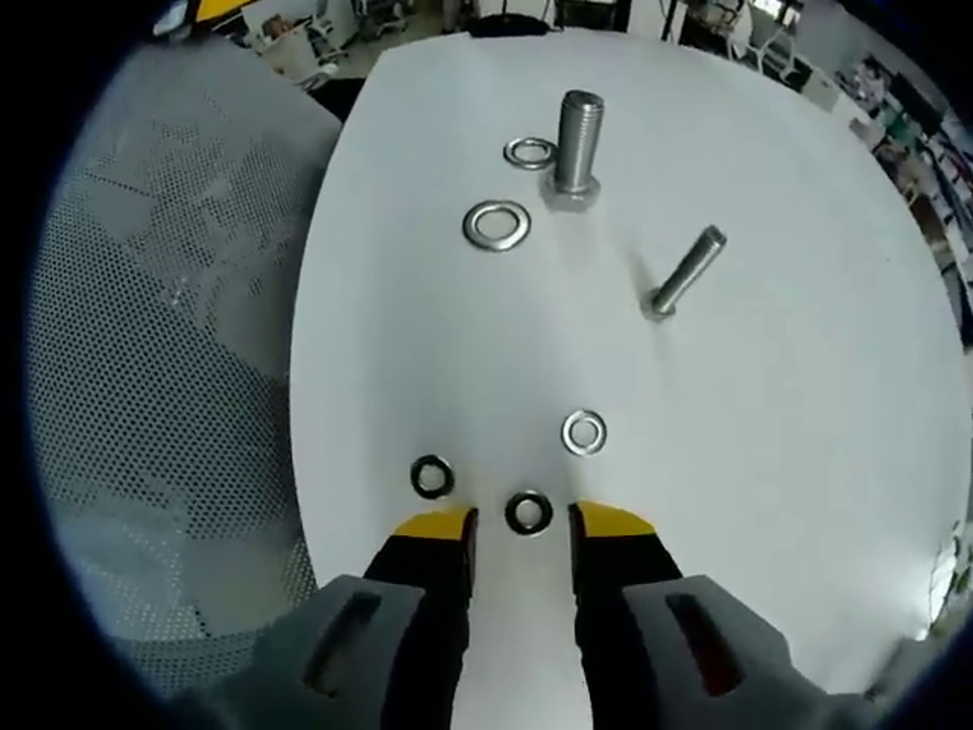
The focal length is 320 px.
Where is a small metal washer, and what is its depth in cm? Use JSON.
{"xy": [583, 417], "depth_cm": 13.4}
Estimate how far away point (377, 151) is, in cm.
19.2
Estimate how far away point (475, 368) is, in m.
0.14
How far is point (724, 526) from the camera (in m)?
0.12
